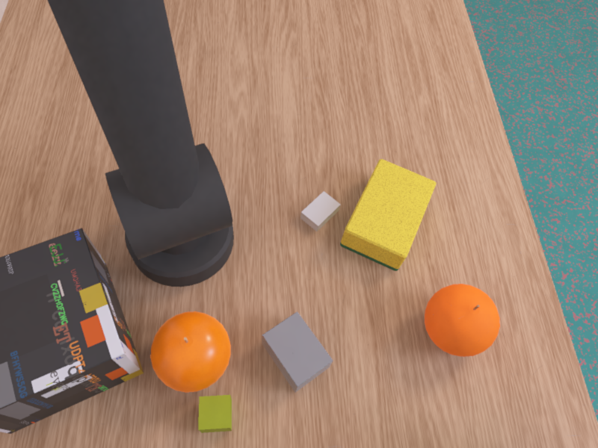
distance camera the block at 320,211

~0.574 meters

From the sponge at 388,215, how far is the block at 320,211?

~0.081 meters

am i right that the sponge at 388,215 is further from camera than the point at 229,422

yes

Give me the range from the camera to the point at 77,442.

~0.450 meters

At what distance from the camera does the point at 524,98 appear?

~1.601 meters

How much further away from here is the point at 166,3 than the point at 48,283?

~0.316 meters

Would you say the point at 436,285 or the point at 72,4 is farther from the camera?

the point at 436,285

